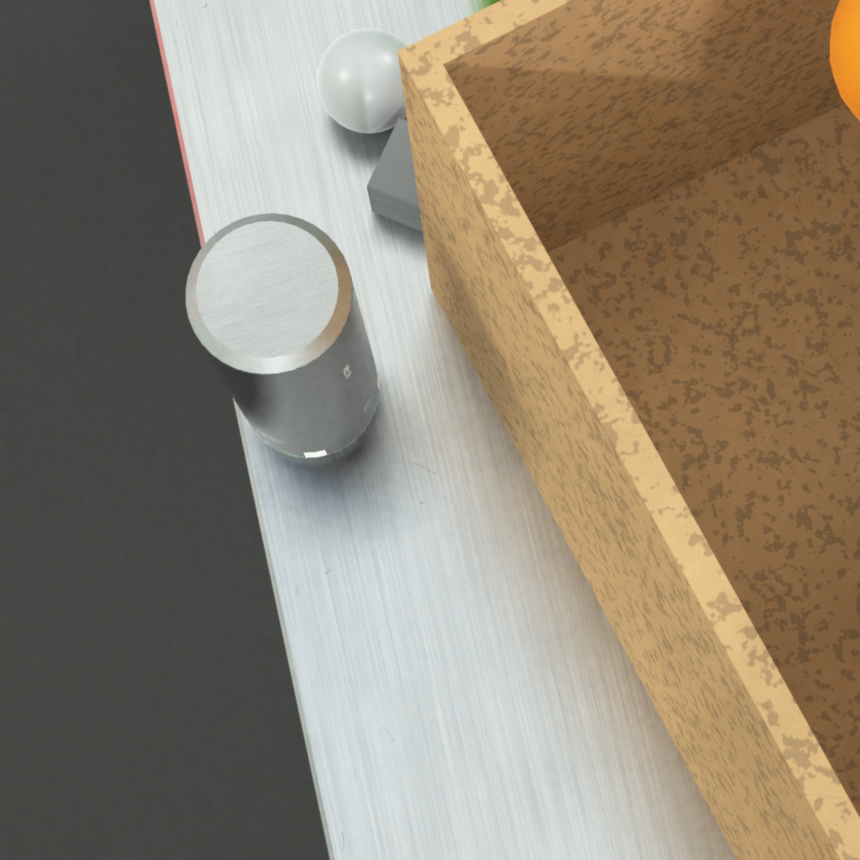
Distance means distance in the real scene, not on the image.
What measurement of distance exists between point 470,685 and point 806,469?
5.86 inches

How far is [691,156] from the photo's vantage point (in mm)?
714

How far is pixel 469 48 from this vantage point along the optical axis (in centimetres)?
52.5

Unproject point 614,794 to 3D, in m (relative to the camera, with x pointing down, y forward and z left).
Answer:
(0.132, 0.694, -0.067)

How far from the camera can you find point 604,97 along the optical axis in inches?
24.02

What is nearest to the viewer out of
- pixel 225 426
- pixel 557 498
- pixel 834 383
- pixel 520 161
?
pixel 520 161

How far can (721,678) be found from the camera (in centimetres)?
51.5

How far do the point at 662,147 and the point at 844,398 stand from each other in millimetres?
120

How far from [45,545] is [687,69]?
956 mm

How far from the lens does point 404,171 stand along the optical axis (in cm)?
71.9

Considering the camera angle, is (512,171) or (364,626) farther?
(364,626)

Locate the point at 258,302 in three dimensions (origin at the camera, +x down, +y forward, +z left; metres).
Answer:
(-0.040, 0.601, 0.054)

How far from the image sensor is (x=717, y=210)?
29.10 inches

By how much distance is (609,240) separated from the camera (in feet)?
2.42

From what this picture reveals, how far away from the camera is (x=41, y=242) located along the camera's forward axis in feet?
5.03

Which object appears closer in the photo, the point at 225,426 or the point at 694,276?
the point at 694,276

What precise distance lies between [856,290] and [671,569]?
10.22 inches

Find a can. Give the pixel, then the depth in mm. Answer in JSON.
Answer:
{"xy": [285, 333], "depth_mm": 599}
